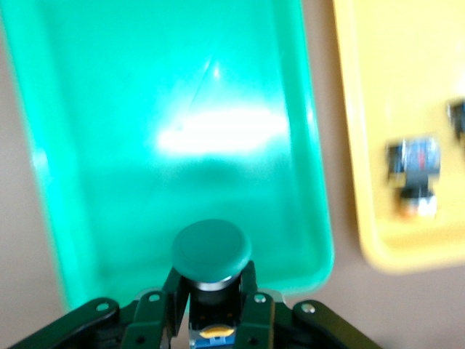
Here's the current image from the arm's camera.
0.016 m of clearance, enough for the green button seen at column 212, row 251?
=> No
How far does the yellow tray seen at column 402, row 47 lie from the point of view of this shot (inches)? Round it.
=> Its depth is about 11 in.
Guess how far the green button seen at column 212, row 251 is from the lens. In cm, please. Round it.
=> Around 13 cm.
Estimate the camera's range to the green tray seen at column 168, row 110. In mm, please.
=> That's 272 mm.
